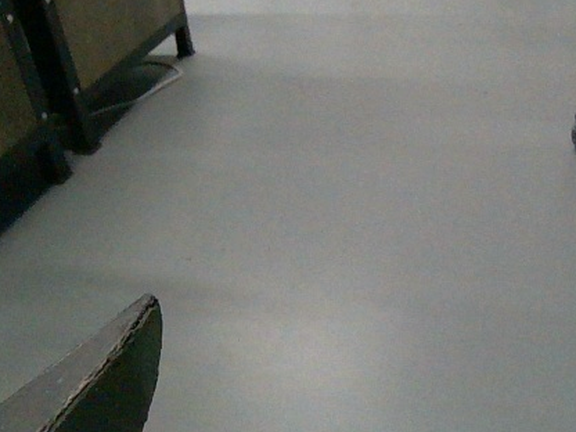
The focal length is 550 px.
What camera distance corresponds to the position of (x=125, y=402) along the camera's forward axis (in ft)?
0.288

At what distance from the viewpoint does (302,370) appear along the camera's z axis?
73.8cm

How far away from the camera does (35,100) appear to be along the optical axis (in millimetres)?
1155

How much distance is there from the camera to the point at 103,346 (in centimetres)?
8.5

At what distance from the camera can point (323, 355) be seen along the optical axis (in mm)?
754

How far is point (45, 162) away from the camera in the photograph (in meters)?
1.223

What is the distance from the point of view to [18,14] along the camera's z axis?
45.02 inches

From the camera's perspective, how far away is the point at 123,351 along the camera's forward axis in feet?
0.282

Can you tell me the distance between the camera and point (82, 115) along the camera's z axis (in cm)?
128.9
